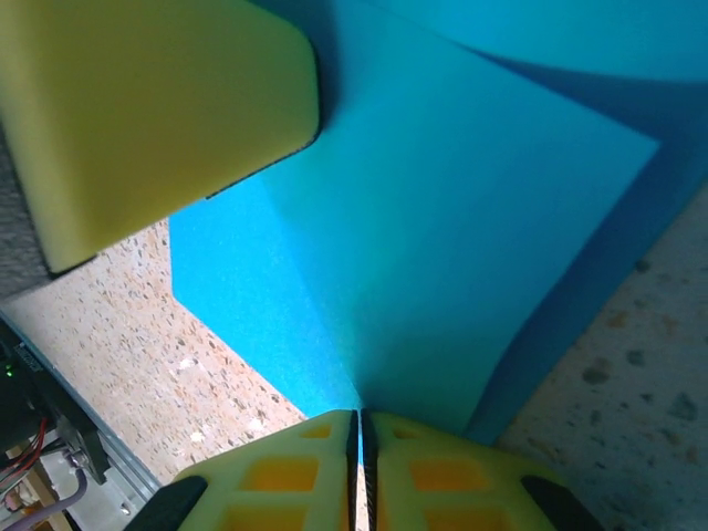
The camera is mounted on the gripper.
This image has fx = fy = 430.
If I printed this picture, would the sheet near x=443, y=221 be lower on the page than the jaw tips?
No.

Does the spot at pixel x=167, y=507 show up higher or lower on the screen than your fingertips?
Lower.

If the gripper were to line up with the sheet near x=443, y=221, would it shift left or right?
Right.

